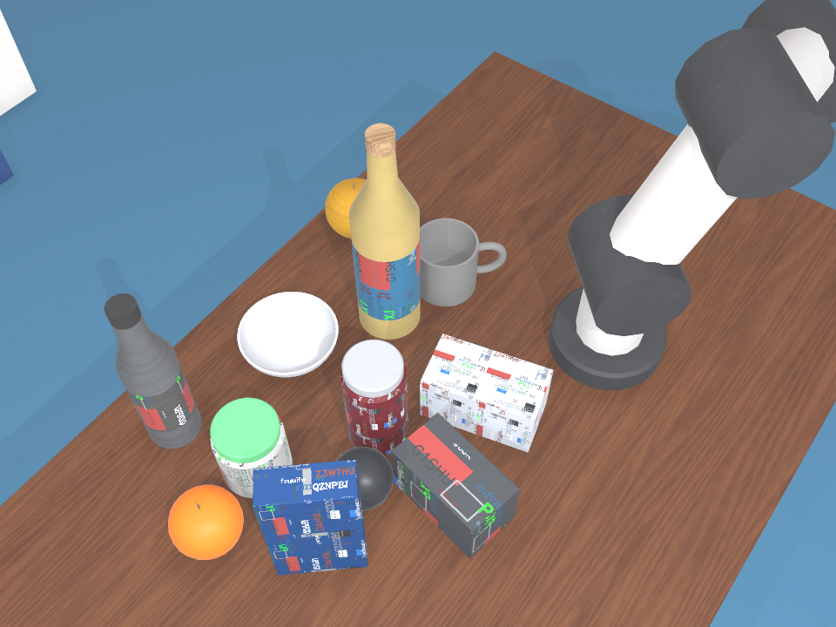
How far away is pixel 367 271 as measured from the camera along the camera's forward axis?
39.73 inches

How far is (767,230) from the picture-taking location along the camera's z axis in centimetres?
120.6

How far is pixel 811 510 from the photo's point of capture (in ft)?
5.757

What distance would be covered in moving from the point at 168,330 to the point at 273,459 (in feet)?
3.780

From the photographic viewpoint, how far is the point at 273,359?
1.088 metres

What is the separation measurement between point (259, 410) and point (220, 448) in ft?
0.180

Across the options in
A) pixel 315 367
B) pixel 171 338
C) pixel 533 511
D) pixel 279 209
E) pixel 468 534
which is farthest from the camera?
pixel 279 209

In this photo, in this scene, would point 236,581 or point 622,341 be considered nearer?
point 236,581

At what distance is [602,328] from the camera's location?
0.969 meters

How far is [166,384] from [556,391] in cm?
44.0

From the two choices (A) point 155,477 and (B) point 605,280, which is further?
(A) point 155,477

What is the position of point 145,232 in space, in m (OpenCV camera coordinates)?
(-0.649, -0.194, 2.176)

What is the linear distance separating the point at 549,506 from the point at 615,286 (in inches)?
9.86

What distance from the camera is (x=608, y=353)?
104.9cm

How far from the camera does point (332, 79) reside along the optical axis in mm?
2491

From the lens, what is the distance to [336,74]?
2.503m

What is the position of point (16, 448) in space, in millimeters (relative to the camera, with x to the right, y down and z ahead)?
(-812, 272, 1843)
